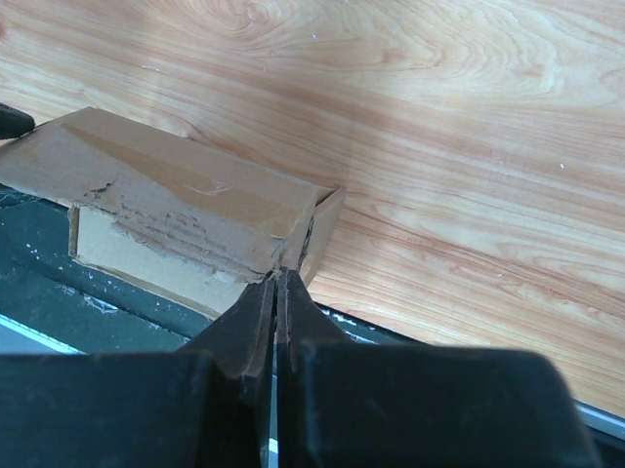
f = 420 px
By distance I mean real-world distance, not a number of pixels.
Tell me how far it is between pixel [55, 100] and pixel [188, 214]. Answer: About 22.8 centimetres apart.
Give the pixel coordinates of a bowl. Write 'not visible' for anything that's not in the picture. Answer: not visible
box visible? Write 1 for yes and 0 for no. Answer: 1
